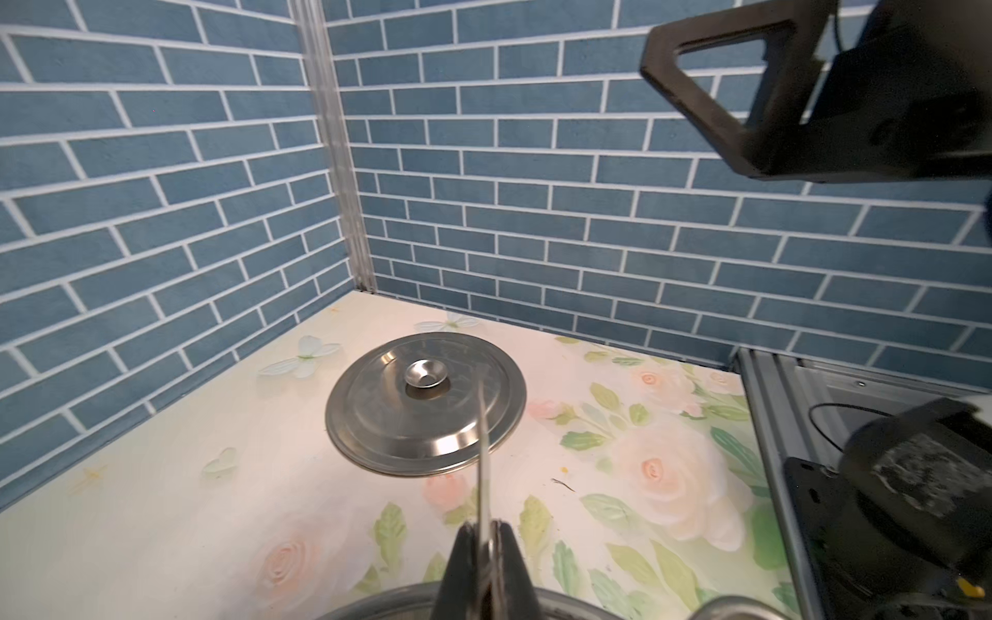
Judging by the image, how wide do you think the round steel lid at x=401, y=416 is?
I'd put it at 25.1 centimetres.
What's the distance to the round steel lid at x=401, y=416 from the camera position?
Around 41.2 centimetres.
